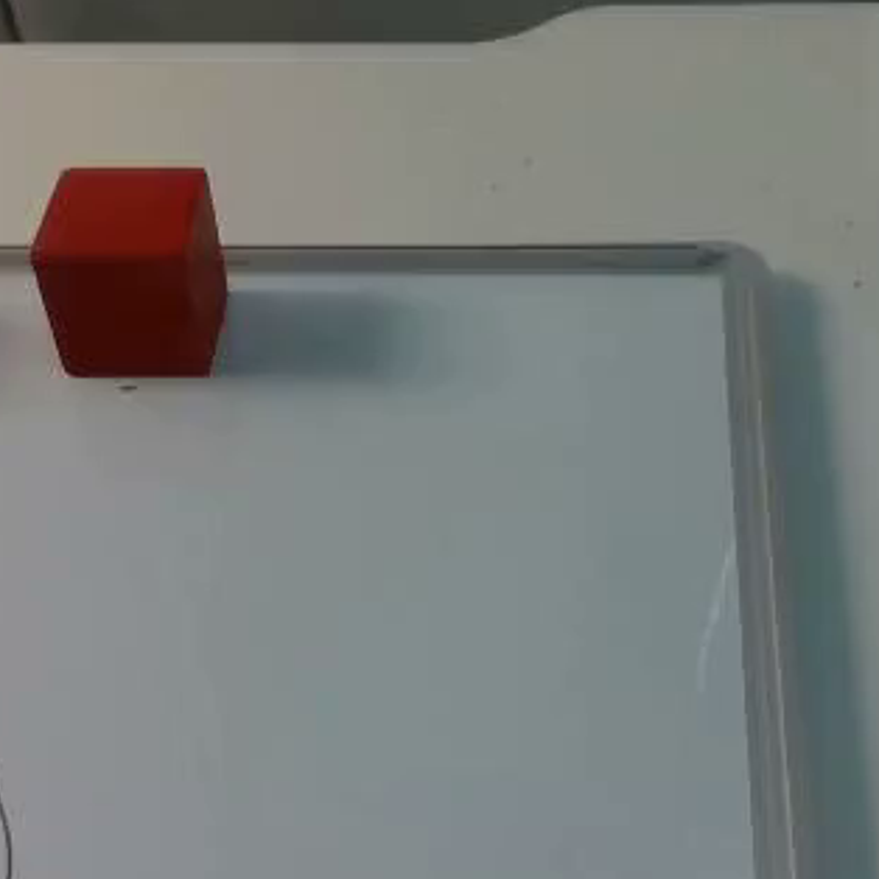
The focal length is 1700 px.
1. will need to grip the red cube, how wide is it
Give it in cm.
Somewhere near 6.4 cm.
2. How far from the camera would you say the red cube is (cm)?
Depth: 54.7 cm.
